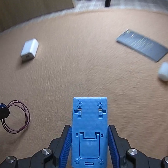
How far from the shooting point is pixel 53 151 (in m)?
0.075

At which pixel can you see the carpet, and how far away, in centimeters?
(68,78), 21.7 centimeters

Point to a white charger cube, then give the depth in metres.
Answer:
[29,50], 0.267 metres

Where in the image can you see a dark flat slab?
[142, 45]

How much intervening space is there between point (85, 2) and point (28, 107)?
0.395m

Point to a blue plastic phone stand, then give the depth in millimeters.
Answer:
(89, 134), 109 millimeters

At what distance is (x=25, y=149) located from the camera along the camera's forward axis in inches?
6.75

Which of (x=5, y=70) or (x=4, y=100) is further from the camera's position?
(x=5, y=70)

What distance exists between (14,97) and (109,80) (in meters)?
0.201

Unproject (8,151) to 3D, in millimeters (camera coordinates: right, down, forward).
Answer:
(-152, 127, 177)

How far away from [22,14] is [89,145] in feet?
1.782

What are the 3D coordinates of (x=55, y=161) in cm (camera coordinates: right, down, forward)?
(-1.9, 4.9, 6.6)

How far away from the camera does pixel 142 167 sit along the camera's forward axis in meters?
0.053

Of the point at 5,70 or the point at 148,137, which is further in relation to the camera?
the point at 5,70

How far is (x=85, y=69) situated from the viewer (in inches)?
8.55

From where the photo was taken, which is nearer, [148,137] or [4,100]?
[148,137]

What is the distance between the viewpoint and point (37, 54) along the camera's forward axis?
0.923ft

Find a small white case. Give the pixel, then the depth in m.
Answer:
[165,71], 0.162 m

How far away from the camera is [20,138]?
18.4cm

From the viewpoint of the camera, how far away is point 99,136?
0.108 metres

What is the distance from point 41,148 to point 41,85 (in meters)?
0.119

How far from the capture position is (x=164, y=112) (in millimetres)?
145
